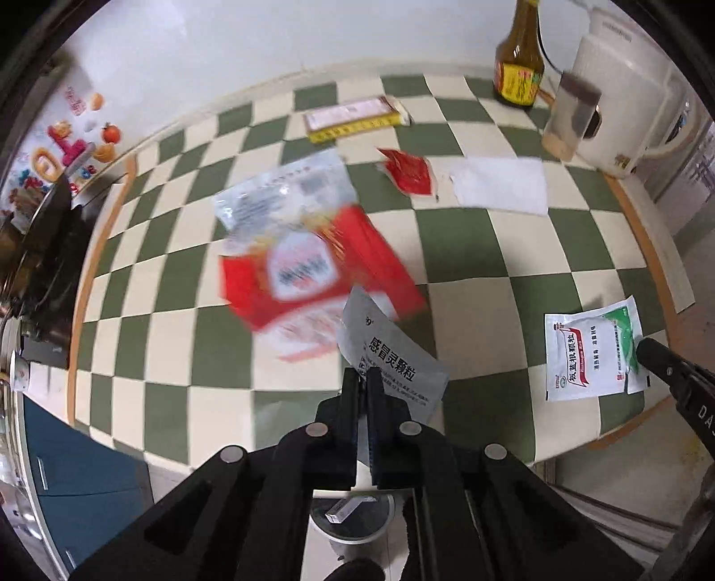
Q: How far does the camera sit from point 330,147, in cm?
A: From the viewpoint of this photo, point 330,147 is 30 centimeters away.
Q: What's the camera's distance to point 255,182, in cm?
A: The distance between the lens and point 255,182 is 30 centimeters.
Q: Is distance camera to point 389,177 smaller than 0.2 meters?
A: No.
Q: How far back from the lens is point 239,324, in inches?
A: Measured from the camera, point 239,324 is 9 inches away.
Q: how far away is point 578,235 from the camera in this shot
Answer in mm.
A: From the viewpoint of this photo, point 578,235 is 219 millimeters away.
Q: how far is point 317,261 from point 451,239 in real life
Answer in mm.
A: The distance of point 451,239 from point 317,261 is about 124 millimeters.
